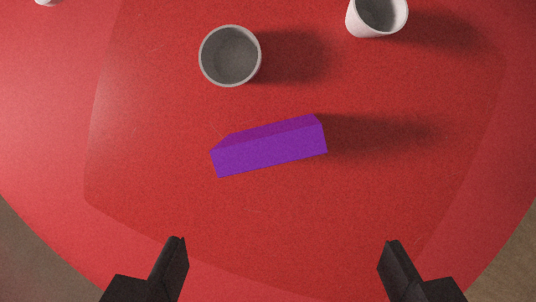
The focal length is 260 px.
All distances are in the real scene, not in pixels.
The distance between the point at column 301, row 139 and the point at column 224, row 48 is 0.12 metres.
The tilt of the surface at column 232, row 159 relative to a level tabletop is 0 degrees.
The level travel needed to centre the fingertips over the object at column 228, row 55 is 0.12 metres.
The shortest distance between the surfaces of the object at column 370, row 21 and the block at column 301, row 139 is 0.08 metres.
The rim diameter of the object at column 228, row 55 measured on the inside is 0.05 metres.
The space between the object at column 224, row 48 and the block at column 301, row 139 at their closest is 0.04 metres.
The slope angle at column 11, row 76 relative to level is 0 degrees.
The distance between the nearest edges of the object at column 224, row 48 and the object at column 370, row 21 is 0.08 metres.
